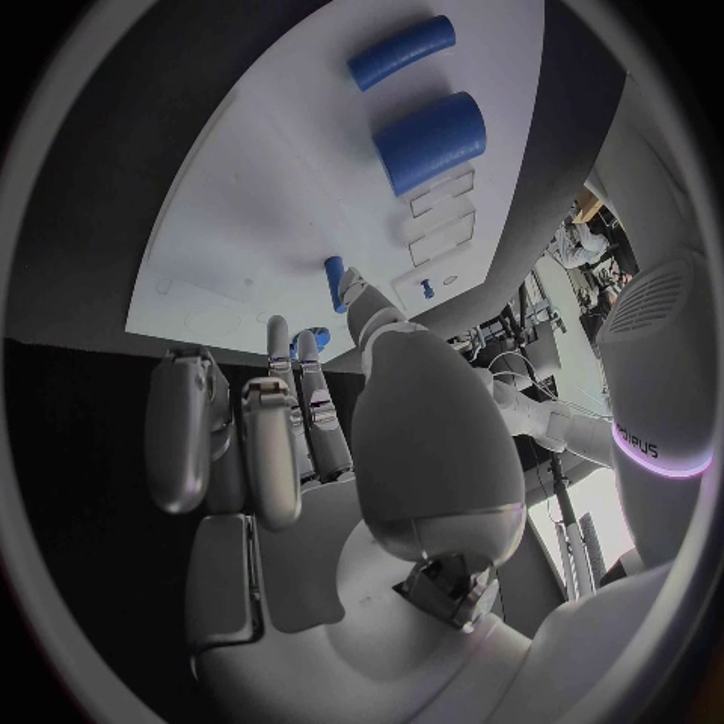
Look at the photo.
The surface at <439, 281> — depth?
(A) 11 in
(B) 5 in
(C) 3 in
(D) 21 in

(A)

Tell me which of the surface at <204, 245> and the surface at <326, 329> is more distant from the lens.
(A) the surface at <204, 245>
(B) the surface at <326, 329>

(B)

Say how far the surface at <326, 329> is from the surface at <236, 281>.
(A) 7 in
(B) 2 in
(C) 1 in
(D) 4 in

(A)

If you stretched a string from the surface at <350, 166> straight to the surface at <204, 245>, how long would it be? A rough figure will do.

4 in

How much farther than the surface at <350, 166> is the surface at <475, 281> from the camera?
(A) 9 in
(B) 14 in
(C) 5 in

(A)

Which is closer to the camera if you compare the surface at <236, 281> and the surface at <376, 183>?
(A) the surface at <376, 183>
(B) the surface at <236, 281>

(A)

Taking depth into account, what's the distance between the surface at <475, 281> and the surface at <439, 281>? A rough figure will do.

4 in

